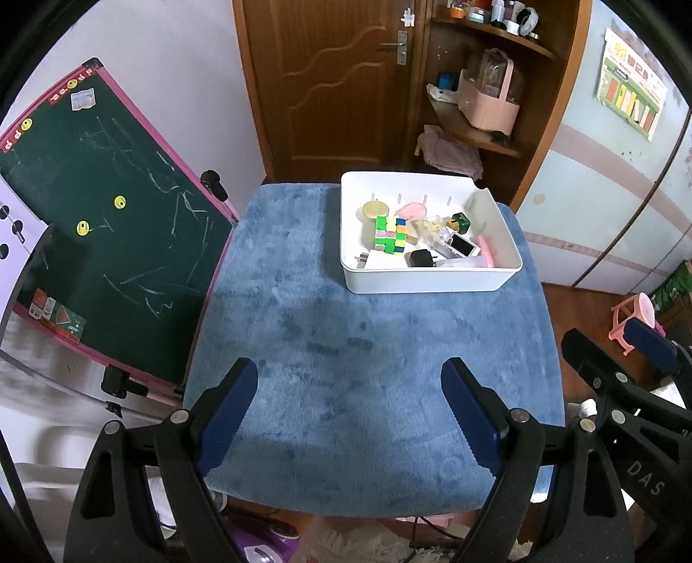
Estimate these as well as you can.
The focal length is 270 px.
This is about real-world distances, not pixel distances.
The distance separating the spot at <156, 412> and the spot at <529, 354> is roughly 33.4 inches.
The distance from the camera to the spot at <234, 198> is 48.6 inches.
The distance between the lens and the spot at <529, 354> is 15.1 inches.
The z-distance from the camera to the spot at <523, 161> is 27.2 inches.
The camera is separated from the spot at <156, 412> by 19.7 inches.
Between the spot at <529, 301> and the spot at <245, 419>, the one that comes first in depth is the spot at <245, 419>.
